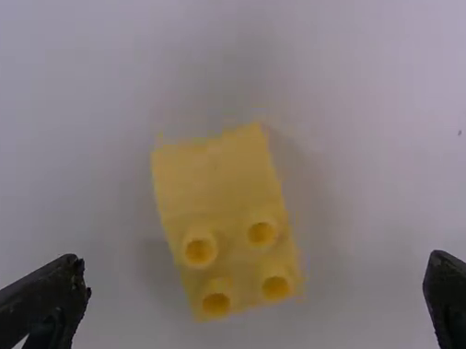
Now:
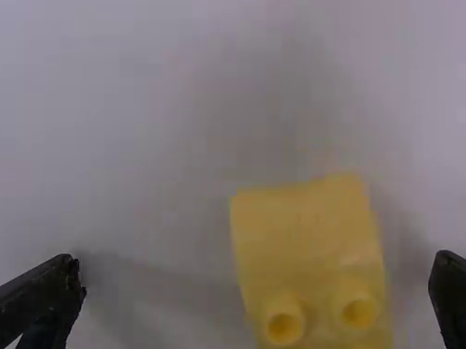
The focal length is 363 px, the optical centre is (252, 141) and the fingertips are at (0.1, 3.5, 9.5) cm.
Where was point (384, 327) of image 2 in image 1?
[289, 246]
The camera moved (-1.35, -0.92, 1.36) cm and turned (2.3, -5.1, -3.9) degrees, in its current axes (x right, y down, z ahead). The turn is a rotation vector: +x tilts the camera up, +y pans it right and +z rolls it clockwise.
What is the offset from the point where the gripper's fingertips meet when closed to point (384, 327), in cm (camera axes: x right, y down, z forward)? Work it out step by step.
In image 1: (289, 246)
Lens distortion: small
With the camera's turn undone = (289, 246) rotated by (-2.3, 5.1, 3.9) degrees = (315, 267)
Shift in x = 315 - 384 = -69 px
Pixels from centre = 315 - 252 = 63 px
Depth = (focal length * move right - pixels from centre * move ahead) / shift = (363 * (-1.35) - 63 * 1.36) / (-69) = (-490.05 - 85.68) / (-69) = -575.73 / (-69) = 8.3 cm
Right of the camera = (x - centre x) * depth / focal length = (384 - 252) * 8.3 / 363 = 3.0 cm
Down from the camera = (y - centre y) * depth / focal length = (327 - 141) * 8.3 / 363 = 4.3 cm
From the fingertips = (right, down, depth) - fingertips = (3.0, 4.3, 8.3) - (0.1, 3.5, 9.5) = (2.9, 0.8, -1.2) cm
Is that point where the fingertips would close? maybe
